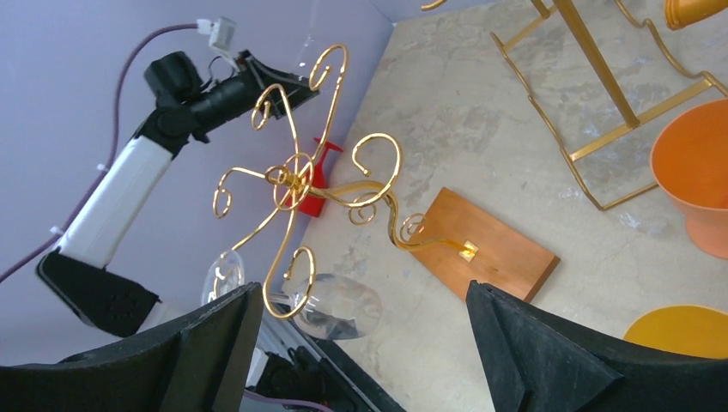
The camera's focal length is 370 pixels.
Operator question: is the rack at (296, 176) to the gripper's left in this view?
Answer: yep
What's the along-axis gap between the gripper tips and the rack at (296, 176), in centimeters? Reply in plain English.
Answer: 17.0 cm or so.
